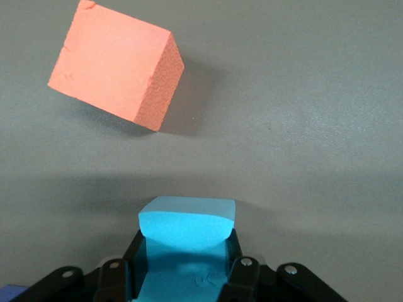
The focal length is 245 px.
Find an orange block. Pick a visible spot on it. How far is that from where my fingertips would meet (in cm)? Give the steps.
Where the fingertips would meet: at (186, 240), depth ≈ 16.4 cm
Orange block: at (113, 65), depth ≈ 14.9 cm
Forward = object depth − fingertip depth = 14.9 − 16.4 = -1.5 cm
Right of the fingertips ≈ -4.4 cm
Down from the fingertips ≈ -11.3 cm
Distance = √(forward² + right² + down²) = √((-1.5)² + (-4.4)² + (-11.3)²) = 12.2 cm
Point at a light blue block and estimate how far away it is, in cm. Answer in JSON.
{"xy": [187, 224], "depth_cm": 13.9}
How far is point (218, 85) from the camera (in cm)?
20.3
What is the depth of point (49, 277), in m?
0.103
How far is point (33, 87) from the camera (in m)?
0.216
